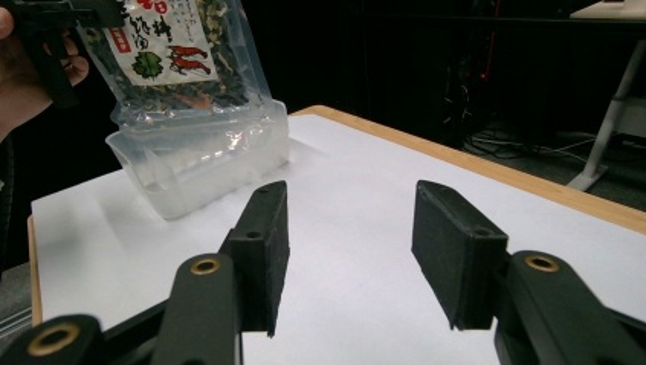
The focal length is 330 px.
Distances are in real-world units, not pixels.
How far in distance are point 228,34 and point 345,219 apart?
23.7cm

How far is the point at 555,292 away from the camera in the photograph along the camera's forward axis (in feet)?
0.19

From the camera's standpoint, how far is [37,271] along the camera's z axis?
1.271 ft

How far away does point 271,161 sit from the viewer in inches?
19.94

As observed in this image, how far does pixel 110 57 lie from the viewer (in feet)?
1.08

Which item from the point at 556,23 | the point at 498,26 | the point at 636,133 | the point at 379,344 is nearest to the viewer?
the point at 379,344

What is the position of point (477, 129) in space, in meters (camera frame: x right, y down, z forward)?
(0.947, -0.328, 2.031)

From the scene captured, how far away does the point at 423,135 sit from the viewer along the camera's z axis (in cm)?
178.8

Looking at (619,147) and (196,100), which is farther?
(619,147)

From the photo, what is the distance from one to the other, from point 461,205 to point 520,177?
17.57 inches

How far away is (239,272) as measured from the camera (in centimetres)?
7.2

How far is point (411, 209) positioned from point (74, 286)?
386 millimetres

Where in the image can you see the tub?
[199, 162]

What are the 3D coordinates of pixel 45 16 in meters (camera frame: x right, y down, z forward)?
(-0.249, -0.149, 0.296)

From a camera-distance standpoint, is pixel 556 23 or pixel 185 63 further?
pixel 556 23

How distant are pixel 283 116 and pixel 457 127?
1.60m

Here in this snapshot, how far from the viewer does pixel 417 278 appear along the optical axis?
32.0 cm

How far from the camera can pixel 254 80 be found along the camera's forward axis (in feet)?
1.11
